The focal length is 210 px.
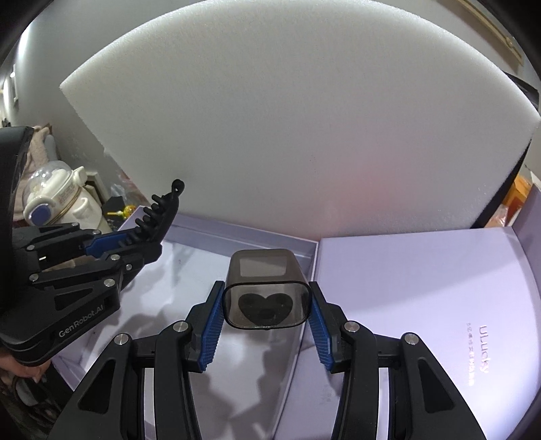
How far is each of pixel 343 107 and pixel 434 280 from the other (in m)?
0.132

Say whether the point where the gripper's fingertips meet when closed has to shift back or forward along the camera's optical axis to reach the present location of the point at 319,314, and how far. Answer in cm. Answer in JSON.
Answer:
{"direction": "back", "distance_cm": 4.1}

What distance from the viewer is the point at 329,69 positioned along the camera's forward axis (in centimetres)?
6.3

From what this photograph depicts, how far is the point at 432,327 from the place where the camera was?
91mm

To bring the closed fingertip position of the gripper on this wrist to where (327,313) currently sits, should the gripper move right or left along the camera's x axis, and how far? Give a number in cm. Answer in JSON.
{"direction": "right", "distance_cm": 2.7}

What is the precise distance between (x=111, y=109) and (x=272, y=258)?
143 mm

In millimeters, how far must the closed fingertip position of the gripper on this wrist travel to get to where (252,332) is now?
81

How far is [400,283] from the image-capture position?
4.94 inches

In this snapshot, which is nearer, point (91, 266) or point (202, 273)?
point (91, 266)

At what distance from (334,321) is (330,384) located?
55 millimetres

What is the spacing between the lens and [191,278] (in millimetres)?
223

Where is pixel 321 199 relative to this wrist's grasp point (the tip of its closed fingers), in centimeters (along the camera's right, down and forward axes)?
(3.8, -5.9, 1.6)

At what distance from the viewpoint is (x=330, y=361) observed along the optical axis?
6.3 centimetres

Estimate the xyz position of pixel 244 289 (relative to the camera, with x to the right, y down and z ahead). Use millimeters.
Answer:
(-10, 28, 96)

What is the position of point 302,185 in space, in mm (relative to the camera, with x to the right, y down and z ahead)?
(24, -31, 136)

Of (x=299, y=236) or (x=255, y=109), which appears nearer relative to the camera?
(x=255, y=109)

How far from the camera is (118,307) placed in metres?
0.092

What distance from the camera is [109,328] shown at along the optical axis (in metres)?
0.168

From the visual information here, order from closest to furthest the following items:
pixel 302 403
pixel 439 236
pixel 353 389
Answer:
1. pixel 353 389
2. pixel 302 403
3. pixel 439 236

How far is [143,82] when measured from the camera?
7.3 cm

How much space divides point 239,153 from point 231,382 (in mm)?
184

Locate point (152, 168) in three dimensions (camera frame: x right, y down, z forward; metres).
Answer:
(-0.095, -0.053, 0.149)

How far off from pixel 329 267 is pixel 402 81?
0.140 meters

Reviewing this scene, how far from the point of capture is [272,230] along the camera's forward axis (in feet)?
0.665

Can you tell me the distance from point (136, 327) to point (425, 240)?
0.294m

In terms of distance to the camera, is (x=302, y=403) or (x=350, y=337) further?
(x=302, y=403)

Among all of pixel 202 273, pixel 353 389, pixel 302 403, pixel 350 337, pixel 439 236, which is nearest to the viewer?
pixel 353 389
